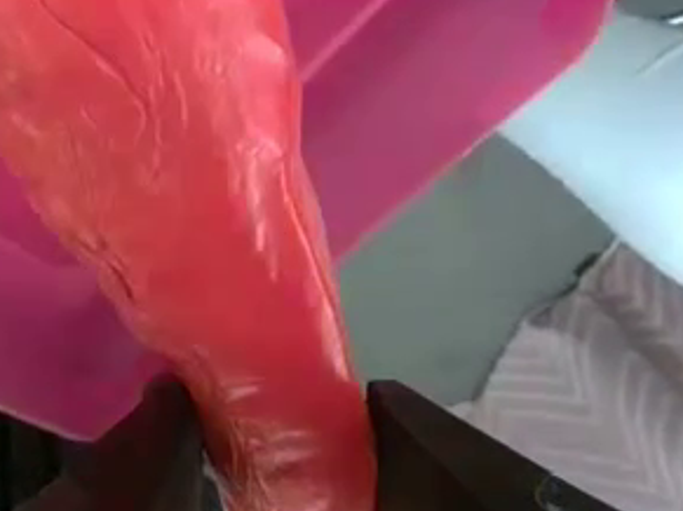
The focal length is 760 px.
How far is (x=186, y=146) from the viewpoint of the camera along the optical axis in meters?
0.08

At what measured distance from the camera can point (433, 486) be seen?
8.0cm

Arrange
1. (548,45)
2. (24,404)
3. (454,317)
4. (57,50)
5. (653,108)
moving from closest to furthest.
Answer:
(57,50)
(548,45)
(24,404)
(653,108)
(454,317)

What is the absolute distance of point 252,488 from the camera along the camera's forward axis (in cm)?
9.7

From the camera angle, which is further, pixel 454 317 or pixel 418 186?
pixel 454 317

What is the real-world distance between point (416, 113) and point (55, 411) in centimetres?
13.8

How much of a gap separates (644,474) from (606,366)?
0.833 feet

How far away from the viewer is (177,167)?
78 mm

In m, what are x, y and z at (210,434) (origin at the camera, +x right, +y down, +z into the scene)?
(-0.017, 0.023, 0.095)

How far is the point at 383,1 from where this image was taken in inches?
9.35

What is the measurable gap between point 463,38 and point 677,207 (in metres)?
0.54

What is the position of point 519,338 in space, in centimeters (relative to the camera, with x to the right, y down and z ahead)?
(43.1, 21.0, 197.8)

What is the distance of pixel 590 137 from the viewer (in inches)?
27.18

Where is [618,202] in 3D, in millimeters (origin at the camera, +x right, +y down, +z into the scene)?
(238, -45, 716)

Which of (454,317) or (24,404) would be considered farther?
(454,317)

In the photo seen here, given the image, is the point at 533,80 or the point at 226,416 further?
the point at 533,80

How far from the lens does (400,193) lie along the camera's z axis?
21.2 cm

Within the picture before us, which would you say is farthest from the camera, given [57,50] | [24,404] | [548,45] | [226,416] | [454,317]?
[454,317]

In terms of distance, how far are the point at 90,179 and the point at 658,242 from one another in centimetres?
71.8

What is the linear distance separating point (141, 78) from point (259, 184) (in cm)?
1.7

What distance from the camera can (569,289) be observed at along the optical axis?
1929mm

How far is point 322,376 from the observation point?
93 millimetres

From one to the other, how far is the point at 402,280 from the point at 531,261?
0.31m
